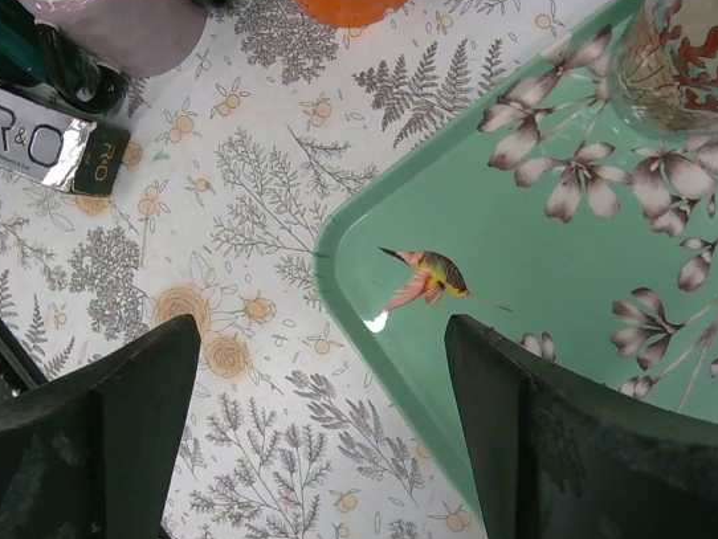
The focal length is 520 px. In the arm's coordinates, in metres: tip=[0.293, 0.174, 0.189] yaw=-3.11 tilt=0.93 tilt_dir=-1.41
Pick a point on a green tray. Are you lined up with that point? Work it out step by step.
Green tray: pixel (617, 277)
Where the gripper would land, going straight down: (372, 307)
Offset right in the image ≈ 0.140 m
Offset up in the image ≈ 0.016 m
Image right, in the arm's axes = (cos(yaw), sin(yaw)) = (cos(-3.11), sin(-3.11)) = (-1.000, -0.032)
Image up, in the arm's axes = (-sin(yaw), cos(yaw)) = (0.032, -1.000)
Move = offset right * image right + offset up * image up = 0.140 * (-1.000, -0.032) + 0.016 * (0.032, -1.000) = (-0.139, -0.020) m
New position = tip + move = (0.293, 0.174) + (-0.139, -0.020) = (0.154, 0.154) m
Distance to move = sqrt((-0.139)^2 + (-0.020)^2) = 0.140 m
Lined up (within 0.02 m)? 0.140 >= 0.02, so no
